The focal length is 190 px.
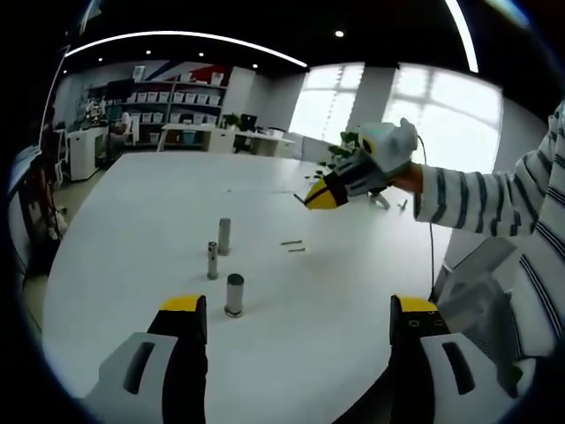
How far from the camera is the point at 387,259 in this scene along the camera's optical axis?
44.1 cm

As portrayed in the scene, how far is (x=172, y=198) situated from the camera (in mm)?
424

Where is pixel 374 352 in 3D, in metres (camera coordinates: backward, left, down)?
(-0.199, -0.116, 0.198)

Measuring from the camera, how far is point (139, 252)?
237 mm

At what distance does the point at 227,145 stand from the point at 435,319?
3.068 m

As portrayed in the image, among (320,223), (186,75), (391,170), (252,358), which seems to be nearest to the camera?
(252,358)

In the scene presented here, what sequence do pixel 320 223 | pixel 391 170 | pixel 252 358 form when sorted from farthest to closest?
pixel 320 223, pixel 391 170, pixel 252 358

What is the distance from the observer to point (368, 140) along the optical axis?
219mm

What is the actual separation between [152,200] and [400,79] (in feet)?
10.772

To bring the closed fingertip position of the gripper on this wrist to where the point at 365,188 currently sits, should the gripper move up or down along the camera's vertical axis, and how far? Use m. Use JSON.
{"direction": "up", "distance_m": 0.099}

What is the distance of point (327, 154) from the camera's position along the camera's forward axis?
1642 millimetres

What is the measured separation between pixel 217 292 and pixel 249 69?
606.3 centimetres

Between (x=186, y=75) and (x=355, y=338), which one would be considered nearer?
(x=355, y=338)

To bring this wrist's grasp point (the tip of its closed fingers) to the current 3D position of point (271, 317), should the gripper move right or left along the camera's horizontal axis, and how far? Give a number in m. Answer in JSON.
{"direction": "left", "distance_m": 0.035}

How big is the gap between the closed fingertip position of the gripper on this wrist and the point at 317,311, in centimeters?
16.7

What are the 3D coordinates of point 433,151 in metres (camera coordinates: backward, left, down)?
(-1.837, -1.827, -0.846)

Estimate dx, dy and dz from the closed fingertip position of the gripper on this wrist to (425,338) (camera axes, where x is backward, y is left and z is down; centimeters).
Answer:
(6.1, -5.6, -0.3)

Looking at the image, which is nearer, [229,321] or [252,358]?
[252,358]

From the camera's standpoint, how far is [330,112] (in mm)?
3222

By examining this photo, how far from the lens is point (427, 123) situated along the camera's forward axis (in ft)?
5.963

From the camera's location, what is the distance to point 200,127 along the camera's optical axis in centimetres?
253.8

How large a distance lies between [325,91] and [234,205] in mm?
3877

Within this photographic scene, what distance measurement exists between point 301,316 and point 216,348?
0.128 meters

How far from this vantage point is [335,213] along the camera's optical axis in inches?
24.78

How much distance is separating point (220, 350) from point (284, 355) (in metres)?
0.078

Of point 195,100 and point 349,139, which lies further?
point 195,100

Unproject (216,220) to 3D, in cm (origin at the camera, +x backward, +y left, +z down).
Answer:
(-39.8, 17.8, 1.0)
